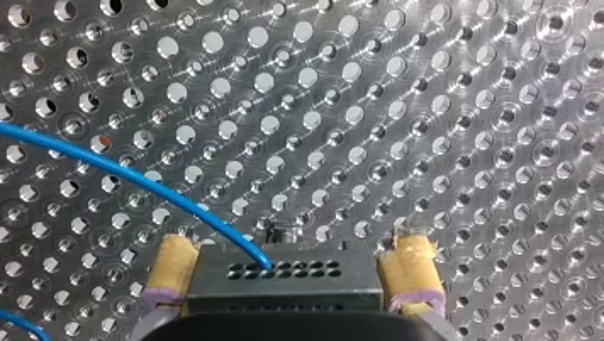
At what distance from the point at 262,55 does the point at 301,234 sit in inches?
3.61

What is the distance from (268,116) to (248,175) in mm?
31

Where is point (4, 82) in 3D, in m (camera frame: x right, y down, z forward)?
(-0.133, -0.039, 0.226)

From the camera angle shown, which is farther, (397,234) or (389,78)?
(397,234)

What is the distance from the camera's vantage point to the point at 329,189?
0.823ft

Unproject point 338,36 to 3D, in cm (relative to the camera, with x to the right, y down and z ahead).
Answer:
(1.6, -5.9, 22.6)

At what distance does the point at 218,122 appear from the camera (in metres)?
0.237

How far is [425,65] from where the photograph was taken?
0.763 ft

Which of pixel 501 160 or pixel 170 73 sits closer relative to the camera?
pixel 170 73

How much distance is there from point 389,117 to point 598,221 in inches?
4.83

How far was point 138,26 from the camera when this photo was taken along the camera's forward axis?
8.69 inches

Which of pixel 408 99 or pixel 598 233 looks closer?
pixel 408 99

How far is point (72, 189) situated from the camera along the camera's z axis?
245mm

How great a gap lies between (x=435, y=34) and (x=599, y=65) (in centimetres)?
7.8

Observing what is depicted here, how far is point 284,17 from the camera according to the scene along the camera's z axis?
22.2 cm

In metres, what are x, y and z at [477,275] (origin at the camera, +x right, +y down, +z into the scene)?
(0.092, 0.055, 0.271)

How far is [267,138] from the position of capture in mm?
240

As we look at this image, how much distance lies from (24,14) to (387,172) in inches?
6.95

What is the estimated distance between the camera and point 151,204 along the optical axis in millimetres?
249

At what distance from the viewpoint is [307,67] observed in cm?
23.0

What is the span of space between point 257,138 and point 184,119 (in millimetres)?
35
